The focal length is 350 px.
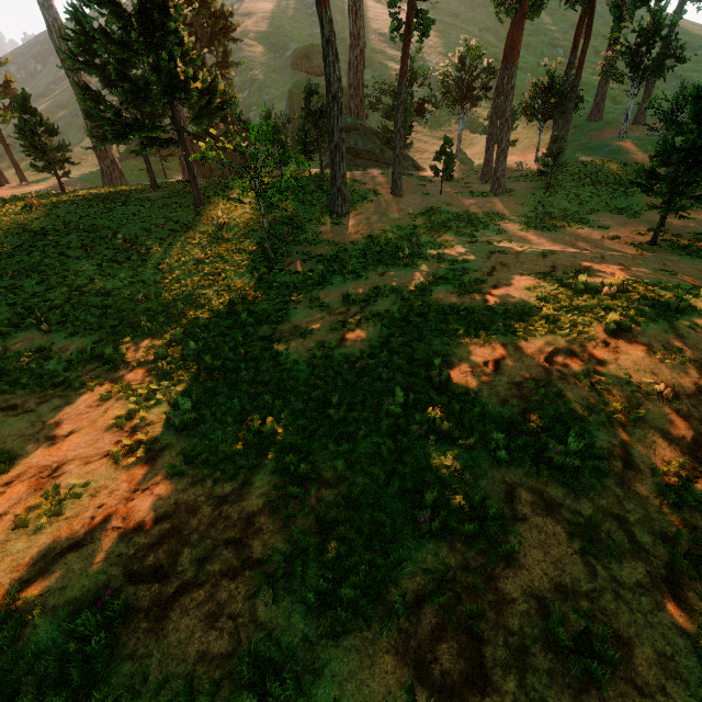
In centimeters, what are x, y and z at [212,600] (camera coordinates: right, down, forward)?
(-185, 332, 467)

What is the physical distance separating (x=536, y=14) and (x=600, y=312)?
2832 cm

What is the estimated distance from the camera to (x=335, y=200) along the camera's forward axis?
20.2m

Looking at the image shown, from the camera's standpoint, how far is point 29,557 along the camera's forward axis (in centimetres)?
533

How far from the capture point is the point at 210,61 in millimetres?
54438

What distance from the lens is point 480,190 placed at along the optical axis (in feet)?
89.8

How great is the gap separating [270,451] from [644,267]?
14.7 meters

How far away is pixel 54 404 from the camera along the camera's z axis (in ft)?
28.0

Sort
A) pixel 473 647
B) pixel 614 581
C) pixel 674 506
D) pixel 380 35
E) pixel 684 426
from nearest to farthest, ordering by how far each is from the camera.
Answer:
1. pixel 473 647
2. pixel 614 581
3. pixel 674 506
4. pixel 684 426
5. pixel 380 35

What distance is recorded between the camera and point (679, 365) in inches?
310

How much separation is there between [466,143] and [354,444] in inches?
1745

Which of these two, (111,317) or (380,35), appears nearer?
(111,317)

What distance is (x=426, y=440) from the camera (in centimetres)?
664

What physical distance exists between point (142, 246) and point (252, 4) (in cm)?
7689

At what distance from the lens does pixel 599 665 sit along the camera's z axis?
3.97 metres

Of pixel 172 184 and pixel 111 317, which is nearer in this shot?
pixel 111 317

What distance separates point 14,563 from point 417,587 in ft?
19.6

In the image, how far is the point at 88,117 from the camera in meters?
20.3

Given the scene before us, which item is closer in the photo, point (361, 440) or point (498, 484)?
point (498, 484)

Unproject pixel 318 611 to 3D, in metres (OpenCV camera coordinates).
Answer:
(-0.41, 3.32, 4.47)

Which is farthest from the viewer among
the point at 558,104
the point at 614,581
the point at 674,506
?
the point at 558,104

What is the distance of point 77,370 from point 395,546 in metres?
9.94

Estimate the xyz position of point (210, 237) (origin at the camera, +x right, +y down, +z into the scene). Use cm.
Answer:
(-700, -564, 1744)
